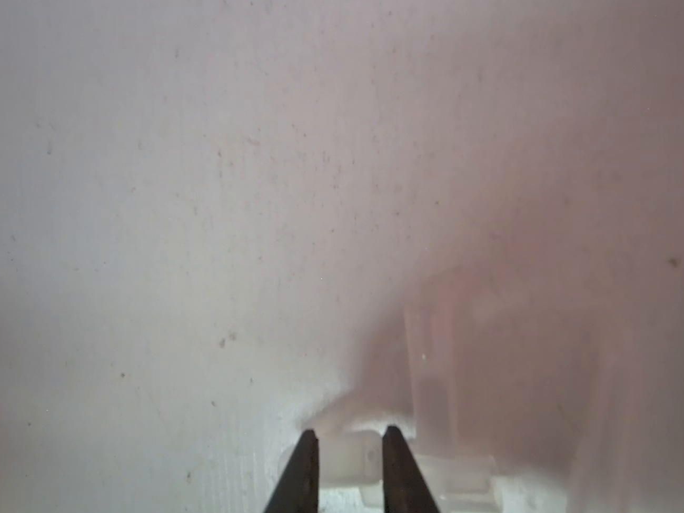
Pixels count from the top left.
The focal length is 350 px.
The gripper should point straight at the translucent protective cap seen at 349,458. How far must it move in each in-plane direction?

left 2 mm, down 24 mm

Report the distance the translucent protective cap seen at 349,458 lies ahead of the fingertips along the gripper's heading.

14 mm

